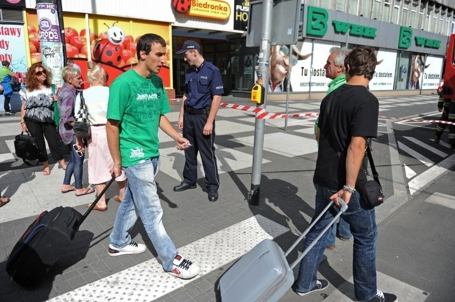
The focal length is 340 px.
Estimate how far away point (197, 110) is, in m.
4.668
